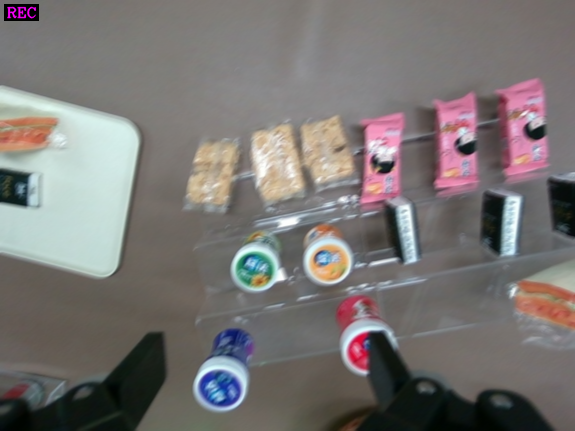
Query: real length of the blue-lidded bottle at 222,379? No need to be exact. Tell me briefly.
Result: Estimated 9 cm.
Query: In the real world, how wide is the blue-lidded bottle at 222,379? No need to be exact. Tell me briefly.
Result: About 5 cm, judging by the image.
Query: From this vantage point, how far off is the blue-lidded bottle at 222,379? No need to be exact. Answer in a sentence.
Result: It's 36 cm away.
